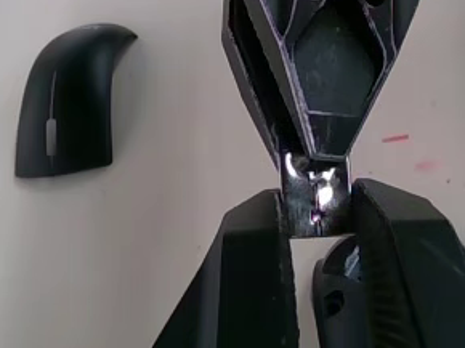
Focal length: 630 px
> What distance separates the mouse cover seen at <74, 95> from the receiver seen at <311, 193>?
26.1 cm.
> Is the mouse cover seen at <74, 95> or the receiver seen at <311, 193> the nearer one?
The receiver.
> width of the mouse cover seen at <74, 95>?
4.9 cm.
